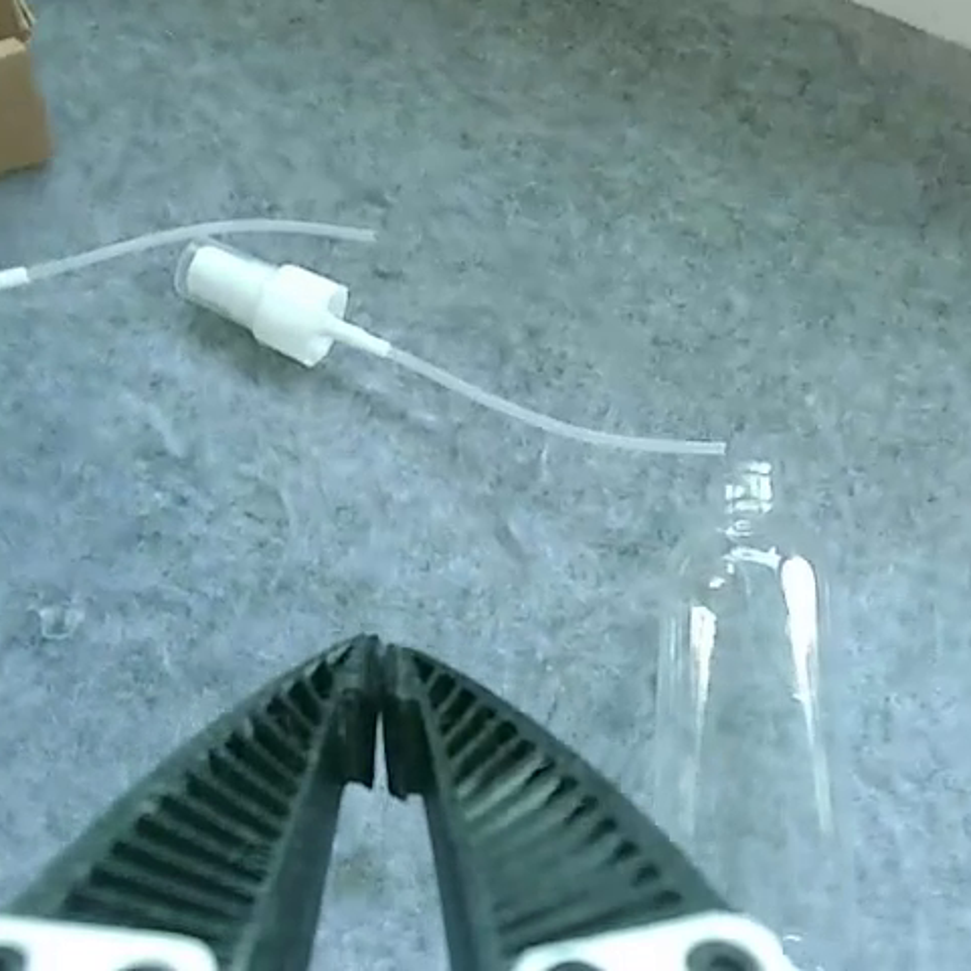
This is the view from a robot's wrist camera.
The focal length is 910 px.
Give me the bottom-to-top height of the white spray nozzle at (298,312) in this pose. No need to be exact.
2 centimetres
